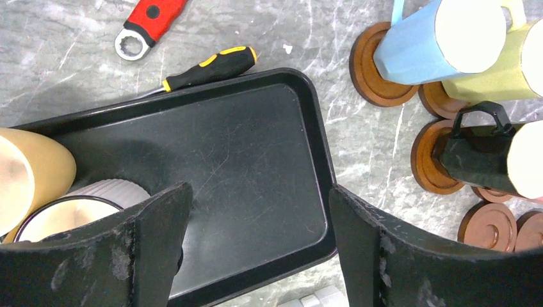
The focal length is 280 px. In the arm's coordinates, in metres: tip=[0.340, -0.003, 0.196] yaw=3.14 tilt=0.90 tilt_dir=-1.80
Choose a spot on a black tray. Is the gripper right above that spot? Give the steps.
Black tray: at (228, 137)
Where the gripper would land: (223, 166)
Error right in the image ≈ 0.006 m
Error up in the image ≈ 0.036 m
Image right, in the arm's axes = (cos(yaw), sin(yaw)) = (cos(3.14), sin(3.14)) = (-1.000, 0.002)
Image up, in the arm's axes = (-sin(yaw), cos(yaw)) = (-0.002, -1.000)
Move = error right × image right + error up × image up = 0.006 × (-1.000, 0.002) + 0.036 × (-0.002, -1.000) = (-0.006, -0.036) m
New position = tip + move = (0.340, -0.003) + (-0.006, -0.036) = (0.334, -0.039) m
Length of the move = √((-0.006)² + (-0.036)²) = 0.036 m
Lined up (within 0.02 m)? 0.036 ≥ 0.02, so no
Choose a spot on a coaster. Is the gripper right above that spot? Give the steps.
Coaster: at (385, 94)
Where the gripper would land: (223, 166)
Error right in the image ≈ 0.210 m
Error up in the image ≈ 0.095 m
Image right, in the arm's axes = (cos(yaw), sin(yaw)) = (cos(3.14), sin(3.14)) = (-1.000, 0.002)
Image up, in the arm's axes = (-sin(yaw), cos(yaw)) = (-0.002, -1.000)
Move = error right × image right + error up × image up = 0.210 × (-1.000, 0.002) + 0.095 × (-0.002, -1.000) = (-0.210, -0.095) m
New position = tip + move = (0.340, -0.003) + (-0.210, -0.095) = (0.130, -0.098) m
Length of the move = √((-0.210)² + (-0.095)²) = 0.230 m
Lined up (within 0.02 m)? 0.230 ≥ 0.02, so no
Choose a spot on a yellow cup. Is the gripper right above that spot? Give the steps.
Yellow cup: at (36, 160)
Where the gripper would land: (223, 166)
Error right in the image ≈ -0.146 m
Error up in the image ≈ 0.012 m
Image right, in the arm's axes = (cos(yaw), sin(yaw)) = (cos(3.14), sin(3.14)) = (-1.000, 0.002)
Image up, in the arm's axes = (-sin(yaw), cos(yaw)) = (-0.002, -1.000)
Move = error right × image right + error up × image up = -0.146 × (-1.000, 0.002) + 0.012 × (-0.002, -1.000) = (0.146, -0.012) m
New position = tip + move = (0.340, -0.003) + (0.146, -0.012) = (0.486, -0.015) m
Length of the move = √(0.146² + (-0.012)²) = 0.146 m
Lined up (within 0.02 m)? 0.146 ≥ 0.02, so no
